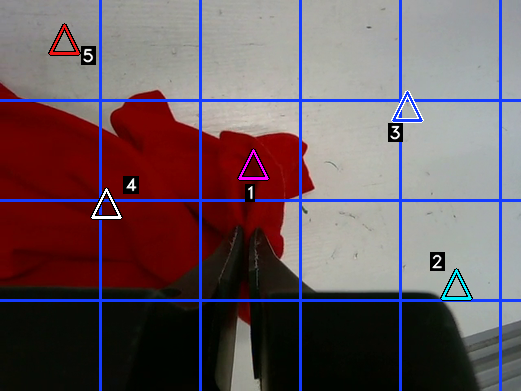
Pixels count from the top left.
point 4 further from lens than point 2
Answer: No.
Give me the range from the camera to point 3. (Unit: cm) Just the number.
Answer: 28.5
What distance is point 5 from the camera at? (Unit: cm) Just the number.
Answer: 21.8
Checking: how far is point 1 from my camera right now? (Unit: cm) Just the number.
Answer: 18.0
